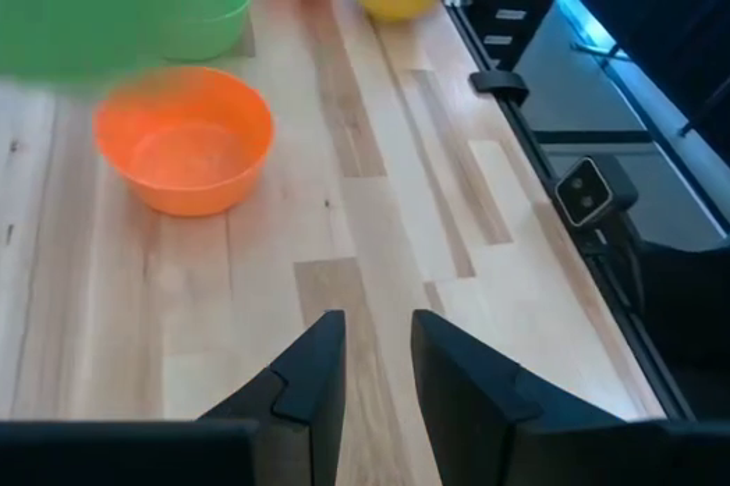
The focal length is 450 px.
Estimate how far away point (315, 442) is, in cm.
6.1
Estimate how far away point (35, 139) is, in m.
0.334
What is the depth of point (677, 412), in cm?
30.5
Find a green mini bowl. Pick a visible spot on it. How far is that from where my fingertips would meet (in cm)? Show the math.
Where the fingertips would meet: pixel (382, 333), depth ≈ 11.0 cm
Green mini bowl: pixel (205, 32), depth ≈ 38.3 cm
Forward = object depth - fingertip depth = 38.3 - 11.0 = 27.3 cm
Right of the fingertips ≈ -12.5 cm
Down from the fingertips ≈ -20.9 cm
Total distance = sqrt(forward^2 + right^2 + down^2) = sqrt(27.3^2 + (-12.5)^2 + (-20.9)^2) = 36.6 cm
